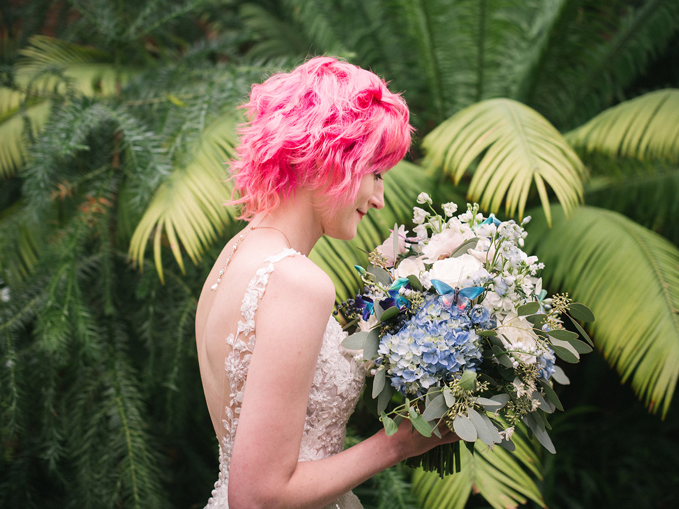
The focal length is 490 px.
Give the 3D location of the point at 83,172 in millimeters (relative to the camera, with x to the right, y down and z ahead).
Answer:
(-1054, -338, 2016)

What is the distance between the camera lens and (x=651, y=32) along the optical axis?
224 centimetres

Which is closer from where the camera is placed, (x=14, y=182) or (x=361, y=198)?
(x=361, y=198)

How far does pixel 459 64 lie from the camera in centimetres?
239

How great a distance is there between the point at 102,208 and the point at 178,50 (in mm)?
1768

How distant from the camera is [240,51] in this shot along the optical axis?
11.5 feet

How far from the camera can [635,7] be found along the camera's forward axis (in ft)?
9.38

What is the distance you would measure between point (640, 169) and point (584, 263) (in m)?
0.79

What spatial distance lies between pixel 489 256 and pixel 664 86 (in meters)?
2.56

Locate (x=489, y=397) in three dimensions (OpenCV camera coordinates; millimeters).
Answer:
(281, 267, 906)

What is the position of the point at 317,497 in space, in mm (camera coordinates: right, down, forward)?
(-36, 404, 808)

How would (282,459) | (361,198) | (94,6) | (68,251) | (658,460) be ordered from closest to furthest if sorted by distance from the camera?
(282,459)
(361,198)
(68,251)
(94,6)
(658,460)

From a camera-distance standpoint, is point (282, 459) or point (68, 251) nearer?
point (282, 459)

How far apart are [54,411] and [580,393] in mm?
2739

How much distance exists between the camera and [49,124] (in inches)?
64.8

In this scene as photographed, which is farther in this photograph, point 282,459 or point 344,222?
point 344,222

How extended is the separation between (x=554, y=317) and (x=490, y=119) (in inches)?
35.6

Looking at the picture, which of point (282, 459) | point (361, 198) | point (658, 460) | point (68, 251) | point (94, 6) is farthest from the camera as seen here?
point (658, 460)

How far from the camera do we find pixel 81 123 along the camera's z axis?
153cm

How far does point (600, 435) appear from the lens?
275 centimetres

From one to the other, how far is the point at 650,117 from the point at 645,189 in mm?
584

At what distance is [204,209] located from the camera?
1652 mm

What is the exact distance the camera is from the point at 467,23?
2229mm
